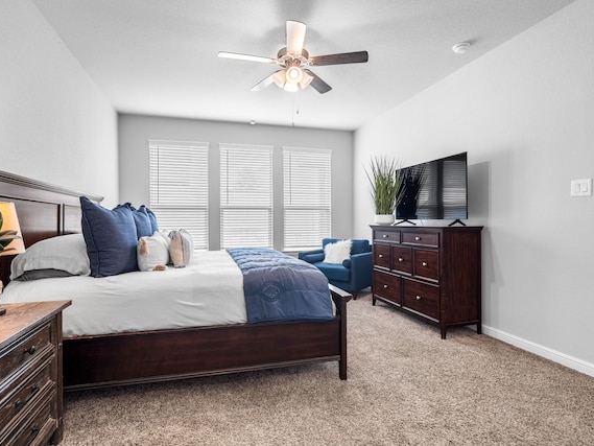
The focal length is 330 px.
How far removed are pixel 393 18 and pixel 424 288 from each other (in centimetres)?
240

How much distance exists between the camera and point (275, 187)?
5.57m

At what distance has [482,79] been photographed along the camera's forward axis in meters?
3.22

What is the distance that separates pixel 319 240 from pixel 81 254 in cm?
408

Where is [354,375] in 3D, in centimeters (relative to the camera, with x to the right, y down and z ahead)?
(40, 106, 231)

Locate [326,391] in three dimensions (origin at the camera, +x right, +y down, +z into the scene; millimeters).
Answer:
(184, 1062, 2095)

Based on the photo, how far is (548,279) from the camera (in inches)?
104

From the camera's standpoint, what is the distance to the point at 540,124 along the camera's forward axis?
8.84ft

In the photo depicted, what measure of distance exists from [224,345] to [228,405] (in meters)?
0.34

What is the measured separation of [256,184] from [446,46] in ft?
10.9

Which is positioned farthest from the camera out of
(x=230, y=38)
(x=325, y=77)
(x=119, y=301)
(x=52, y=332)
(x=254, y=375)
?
(x=325, y=77)

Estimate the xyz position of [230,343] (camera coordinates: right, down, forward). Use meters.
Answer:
(-0.42, 0.76, 2.10)

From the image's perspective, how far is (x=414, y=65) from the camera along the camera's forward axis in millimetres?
3392

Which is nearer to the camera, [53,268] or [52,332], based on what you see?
[52,332]

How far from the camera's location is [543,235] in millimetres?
2669

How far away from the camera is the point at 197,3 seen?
240 centimetres

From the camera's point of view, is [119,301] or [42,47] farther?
[42,47]

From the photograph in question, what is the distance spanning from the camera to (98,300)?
75.3 inches

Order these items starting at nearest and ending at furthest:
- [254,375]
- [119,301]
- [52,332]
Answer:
[52,332] < [119,301] < [254,375]

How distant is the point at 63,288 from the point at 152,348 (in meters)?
0.62

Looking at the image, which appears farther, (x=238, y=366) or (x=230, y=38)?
(x=230, y=38)

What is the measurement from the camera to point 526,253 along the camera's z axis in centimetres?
281

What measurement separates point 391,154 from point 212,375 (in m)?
3.77
